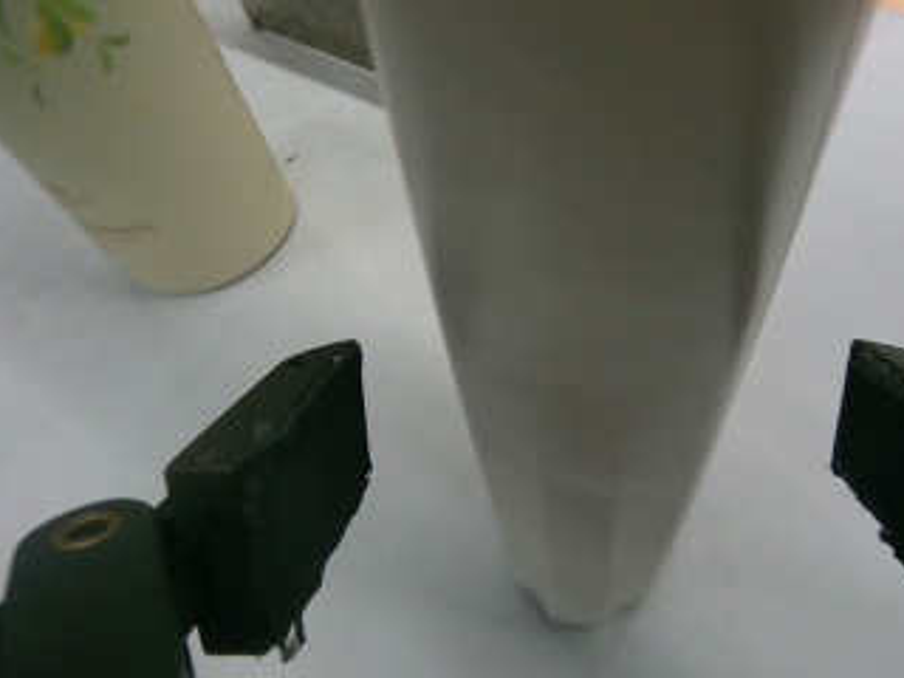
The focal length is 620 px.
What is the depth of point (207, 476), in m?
0.06
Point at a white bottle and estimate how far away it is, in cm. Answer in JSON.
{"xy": [91, 80], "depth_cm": 18.1}
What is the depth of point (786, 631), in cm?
17.6
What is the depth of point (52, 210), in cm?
29.3
